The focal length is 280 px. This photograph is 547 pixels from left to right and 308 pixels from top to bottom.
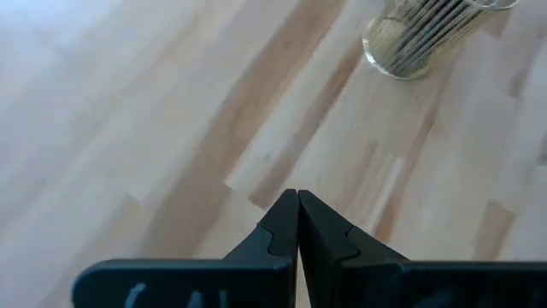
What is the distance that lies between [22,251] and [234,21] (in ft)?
0.830

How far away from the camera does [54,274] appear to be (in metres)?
0.193

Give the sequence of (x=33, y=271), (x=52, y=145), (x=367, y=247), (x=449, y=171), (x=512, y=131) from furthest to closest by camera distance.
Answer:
(x=512, y=131), (x=449, y=171), (x=52, y=145), (x=33, y=271), (x=367, y=247)

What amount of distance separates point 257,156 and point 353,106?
0.354 ft

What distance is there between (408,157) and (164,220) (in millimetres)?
228

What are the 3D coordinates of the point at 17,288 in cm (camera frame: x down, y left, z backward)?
(9.0, 17.5, -18.7)

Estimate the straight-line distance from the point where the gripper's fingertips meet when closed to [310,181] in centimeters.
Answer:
13.6

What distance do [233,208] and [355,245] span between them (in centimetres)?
17.2

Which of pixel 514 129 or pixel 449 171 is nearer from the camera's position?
pixel 449 171

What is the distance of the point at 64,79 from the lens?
0.742ft

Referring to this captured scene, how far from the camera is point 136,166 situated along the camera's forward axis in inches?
8.67

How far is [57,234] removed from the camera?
0.199 meters

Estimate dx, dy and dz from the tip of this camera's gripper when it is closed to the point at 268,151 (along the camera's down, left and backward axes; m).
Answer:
(-0.024, 0.016, -0.134)

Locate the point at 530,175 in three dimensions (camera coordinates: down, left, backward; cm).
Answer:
(2.1, -26.9, -28.9)

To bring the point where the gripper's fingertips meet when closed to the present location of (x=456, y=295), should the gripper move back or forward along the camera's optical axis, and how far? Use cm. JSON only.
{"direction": "back", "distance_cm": 7.3}

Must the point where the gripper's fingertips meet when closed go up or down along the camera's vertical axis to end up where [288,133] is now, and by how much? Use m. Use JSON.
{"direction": "up", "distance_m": 0.039}

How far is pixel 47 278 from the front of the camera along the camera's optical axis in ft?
0.627

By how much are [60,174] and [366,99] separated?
0.272m

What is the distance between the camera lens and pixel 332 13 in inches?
11.58

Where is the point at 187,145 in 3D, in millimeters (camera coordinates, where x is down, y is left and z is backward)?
(-9, 73, -232)

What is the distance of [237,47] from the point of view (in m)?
0.263

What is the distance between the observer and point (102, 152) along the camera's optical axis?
0.715ft

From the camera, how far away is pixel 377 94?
0.916 ft

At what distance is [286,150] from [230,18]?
0.142 metres

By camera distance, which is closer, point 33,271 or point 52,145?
point 33,271

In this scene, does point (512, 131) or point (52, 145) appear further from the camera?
point (512, 131)

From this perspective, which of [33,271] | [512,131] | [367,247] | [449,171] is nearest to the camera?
[367,247]
